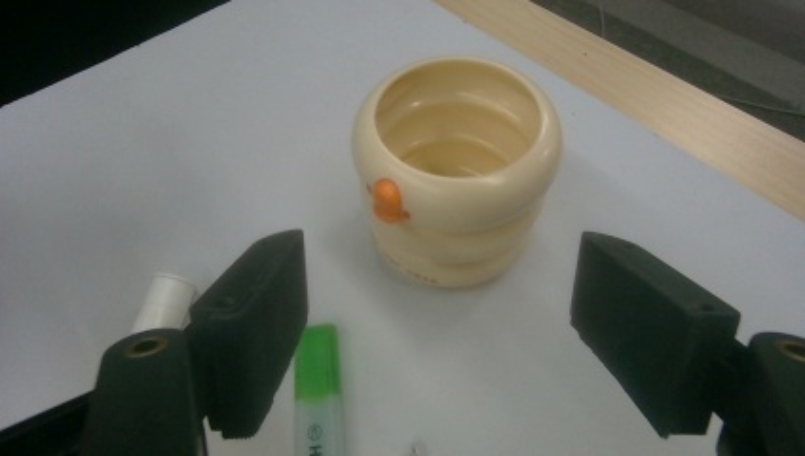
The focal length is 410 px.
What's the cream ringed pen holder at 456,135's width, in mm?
91 millimeters
